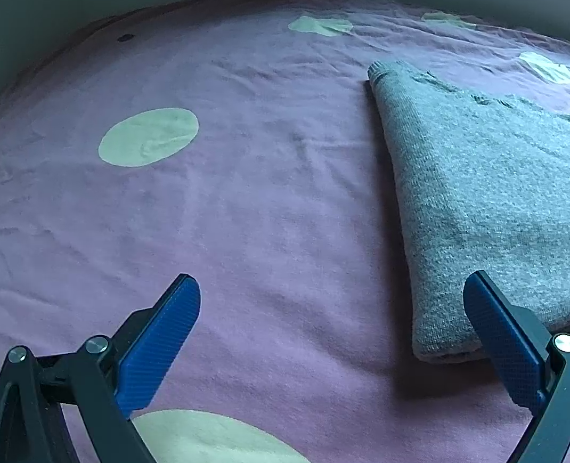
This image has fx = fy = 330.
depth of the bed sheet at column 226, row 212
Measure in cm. roughly 21.4 centimeters
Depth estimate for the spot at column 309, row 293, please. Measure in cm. roughly 17.4 centimeters
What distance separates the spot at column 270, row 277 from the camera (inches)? roughly 7.2 inches
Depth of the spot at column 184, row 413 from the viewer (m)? roughly 0.133 meters
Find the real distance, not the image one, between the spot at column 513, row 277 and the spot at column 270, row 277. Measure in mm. roughly 127 millimeters
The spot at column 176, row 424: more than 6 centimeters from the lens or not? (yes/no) yes
